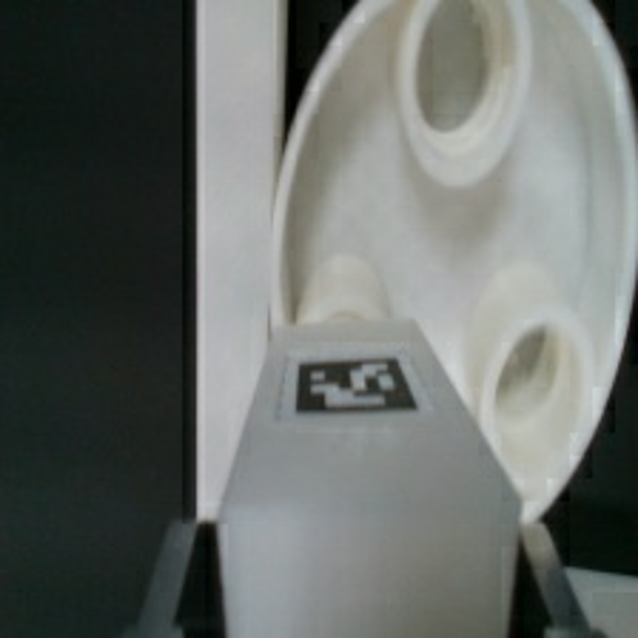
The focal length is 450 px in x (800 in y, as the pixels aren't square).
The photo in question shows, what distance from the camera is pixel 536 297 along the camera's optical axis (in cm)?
14.8

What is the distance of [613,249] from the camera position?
0.141 m

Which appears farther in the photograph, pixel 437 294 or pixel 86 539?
pixel 86 539

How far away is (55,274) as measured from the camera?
16.1cm

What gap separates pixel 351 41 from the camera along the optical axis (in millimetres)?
126

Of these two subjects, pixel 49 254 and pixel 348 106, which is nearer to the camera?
pixel 348 106

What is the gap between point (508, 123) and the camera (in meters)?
0.133

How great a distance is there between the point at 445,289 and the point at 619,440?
7.7 centimetres

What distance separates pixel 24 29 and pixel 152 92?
0.042m

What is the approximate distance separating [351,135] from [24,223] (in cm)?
11.5

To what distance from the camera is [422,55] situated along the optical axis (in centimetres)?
14.0

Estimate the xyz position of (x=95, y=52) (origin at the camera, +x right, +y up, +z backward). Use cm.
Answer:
(-7.3, 4.7, -14.5)

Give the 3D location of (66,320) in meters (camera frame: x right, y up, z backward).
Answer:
(-0.093, -0.001, -0.164)

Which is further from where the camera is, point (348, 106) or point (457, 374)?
point (457, 374)

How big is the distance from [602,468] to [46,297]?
0.209 meters

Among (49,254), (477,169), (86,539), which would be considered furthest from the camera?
(86,539)

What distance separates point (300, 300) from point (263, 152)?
38 mm

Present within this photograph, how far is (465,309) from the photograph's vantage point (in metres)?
0.155

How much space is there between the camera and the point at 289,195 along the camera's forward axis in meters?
0.128

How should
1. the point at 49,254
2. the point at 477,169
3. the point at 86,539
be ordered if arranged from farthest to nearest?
the point at 86,539 > the point at 49,254 > the point at 477,169

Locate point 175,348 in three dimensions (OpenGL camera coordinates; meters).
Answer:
(-0.055, -0.007, -0.166)

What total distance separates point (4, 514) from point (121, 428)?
0.057m

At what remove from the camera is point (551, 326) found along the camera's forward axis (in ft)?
0.481
